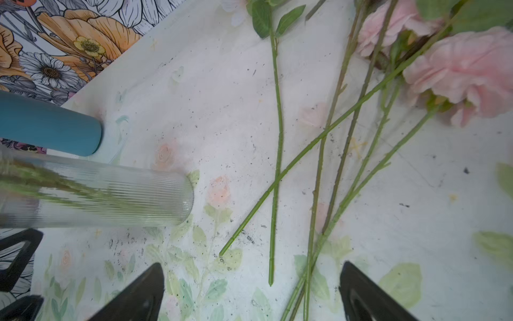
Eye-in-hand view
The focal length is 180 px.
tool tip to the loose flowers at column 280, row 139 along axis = 18.3 cm
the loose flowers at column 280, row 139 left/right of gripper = Right
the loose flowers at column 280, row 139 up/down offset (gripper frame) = Up: 0.7 cm
